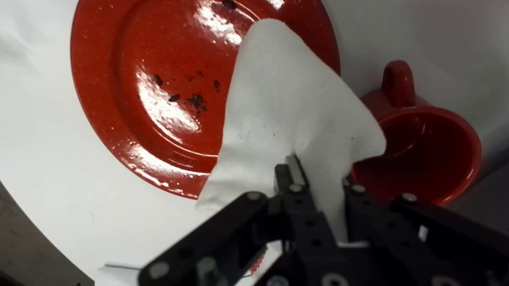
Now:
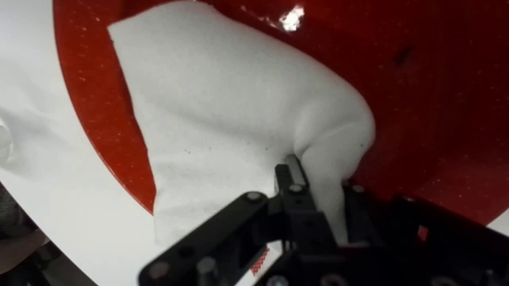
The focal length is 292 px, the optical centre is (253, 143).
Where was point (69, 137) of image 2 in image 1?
[42, 67]
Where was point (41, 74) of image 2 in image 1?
[39, 16]
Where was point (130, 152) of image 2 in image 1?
[100, 92]
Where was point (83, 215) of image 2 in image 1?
[25, 133]
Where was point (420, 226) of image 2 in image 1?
on the gripper
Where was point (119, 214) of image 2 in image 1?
[61, 138]
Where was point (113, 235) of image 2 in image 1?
[48, 155]
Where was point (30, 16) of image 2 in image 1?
out of view
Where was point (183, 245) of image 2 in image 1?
on the gripper
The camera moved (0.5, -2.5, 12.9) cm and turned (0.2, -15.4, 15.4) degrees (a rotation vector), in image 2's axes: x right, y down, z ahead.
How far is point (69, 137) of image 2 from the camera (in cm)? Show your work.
In image 1: (42, 67)
Lens distortion: small
With the camera's turn undone = (42, 67) rotated by (-0.2, 15.4, -15.4) degrees = (133, 120)
Parallax in x = 133 - 69 = 64 px
Pixels from centre = 133 - 253 = -120 px
Depth = (focal length * move right - pixels from centre * move ahead) / parallax = (292 * 0.5 - (-120) * 12.9) / 64 = (146 - (-1548)) / 64 = 1694 / 64 = 26.5 cm
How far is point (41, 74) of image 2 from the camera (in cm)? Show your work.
In image 1: (39, 16)
Lens distortion: small
With the camera's turn undone = (39, 16) rotated by (-0.2, 15.4, -15.4) degrees = (121, 79)
Parallax in x = 121 - 41 = 80 px
Pixels from centre = 121 - 253 = -132 px
Depth = (focal length * move right - pixels from centre * move ahead) / parallax = (292 * 0.5 - (-132) * 12.9) / 80 = (146 - (-1702.8)) / 80 = 1848.8 / 80 = 23.1 cm
